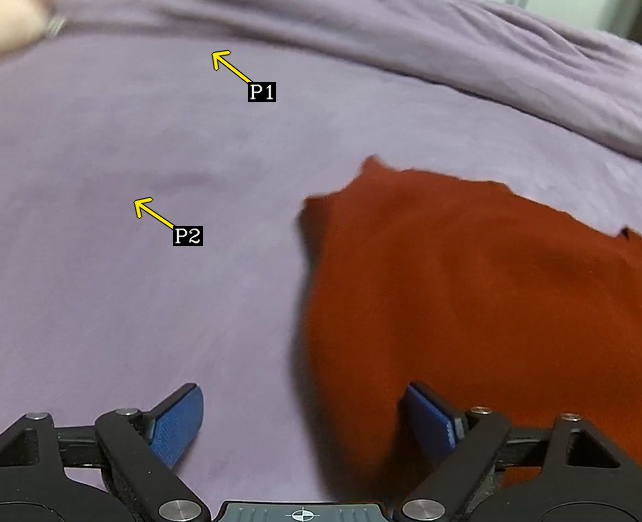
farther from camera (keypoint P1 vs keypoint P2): keypoint P1
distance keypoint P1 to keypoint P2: 13.3 inches
